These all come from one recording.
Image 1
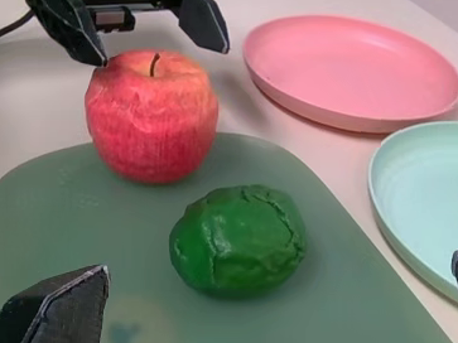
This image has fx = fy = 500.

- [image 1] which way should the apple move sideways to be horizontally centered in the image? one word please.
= right
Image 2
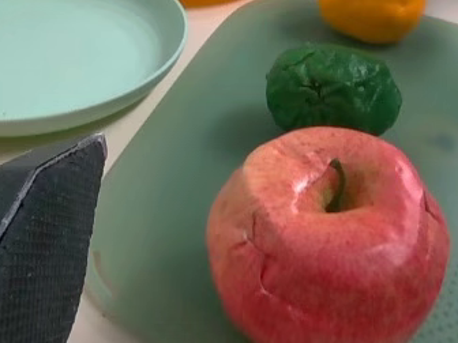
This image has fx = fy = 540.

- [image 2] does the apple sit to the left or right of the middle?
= right
